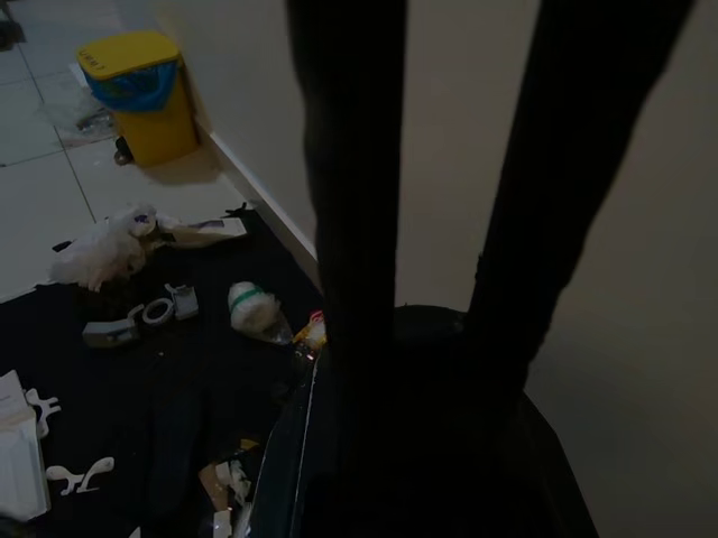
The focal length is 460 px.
Input: Measure how much further back the point at x=627, y=371 is relative to the point at x=307, y=441. [inches]
Output: 12.0 inches
Input: depth from camera for the point at x=39, y=428
[inches]
Output: 26.7 inches
Input: please estimate depth for the point at x=100, y=150
[inches]
Output: 46.9 inches
Input: Please report the distance between the lens and the point at x=222, y=270. [inches]
Output: 35.5 inches
Input: Need depth of the point at x=195, y=119 from the camera. [inches]
Output: 45.3 inches
Input: Need depth of the point at x=99, y=284 from the camera. [inches]
Output: 32.3 inches
Input: If I drew a straight line from the point at x=99, y=284 to the point at x=39, y=428, how long would it be (inches)?
Output: 9.9 inches
